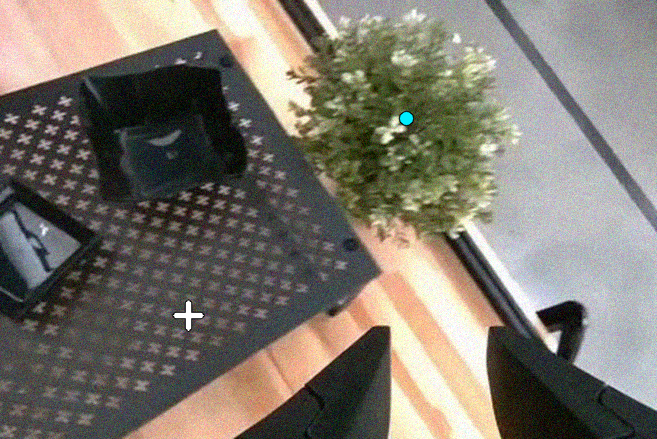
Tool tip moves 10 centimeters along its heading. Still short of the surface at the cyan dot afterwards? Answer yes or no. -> yes
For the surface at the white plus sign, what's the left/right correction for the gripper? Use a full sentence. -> To be in line with the surface at the white plus sign, the fingertips should slide 14.4 centimeters to the left.
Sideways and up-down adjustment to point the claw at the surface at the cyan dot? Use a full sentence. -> Before approaching the surface at the cyan dot, the arm must first move 0.6 centimeters to the left and 3.3 centimeters up.
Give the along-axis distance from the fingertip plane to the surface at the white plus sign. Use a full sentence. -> Measured along the approach axis, the fingertips are short of the surface at the white plus sign by 16.9 centimeters.
